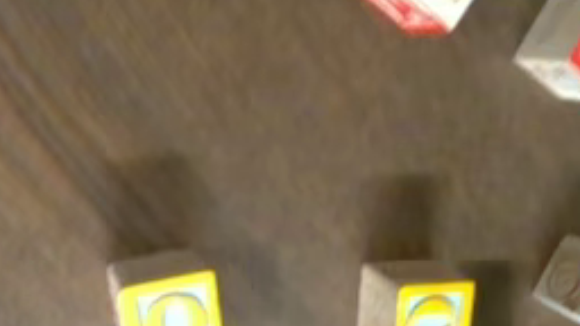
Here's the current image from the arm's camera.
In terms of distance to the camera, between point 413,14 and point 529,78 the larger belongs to point 529,78.
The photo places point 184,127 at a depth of 25.0cm.
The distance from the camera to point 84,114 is 23.8cm.
